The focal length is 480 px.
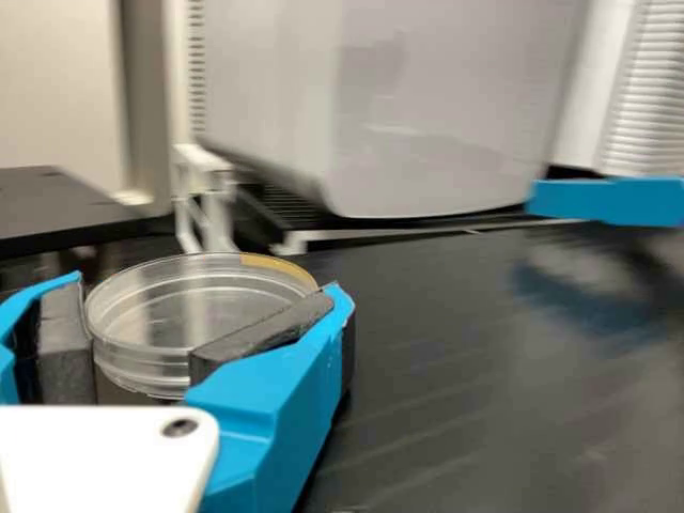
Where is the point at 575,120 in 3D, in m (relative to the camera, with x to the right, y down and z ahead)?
(0.233, -0.130, 0.476)

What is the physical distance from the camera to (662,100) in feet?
1.373

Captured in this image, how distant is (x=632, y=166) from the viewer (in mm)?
447

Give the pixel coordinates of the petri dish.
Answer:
(201, 300)

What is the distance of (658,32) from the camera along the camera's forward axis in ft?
1.309

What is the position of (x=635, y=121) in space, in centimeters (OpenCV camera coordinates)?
(26.8, -11.9, 43.6)

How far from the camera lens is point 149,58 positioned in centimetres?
33.5

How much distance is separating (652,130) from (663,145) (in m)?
0.021

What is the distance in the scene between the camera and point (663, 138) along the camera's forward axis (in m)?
0.434

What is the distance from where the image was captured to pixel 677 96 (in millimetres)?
423

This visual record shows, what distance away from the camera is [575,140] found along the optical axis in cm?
48.2

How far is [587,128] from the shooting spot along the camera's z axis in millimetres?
470
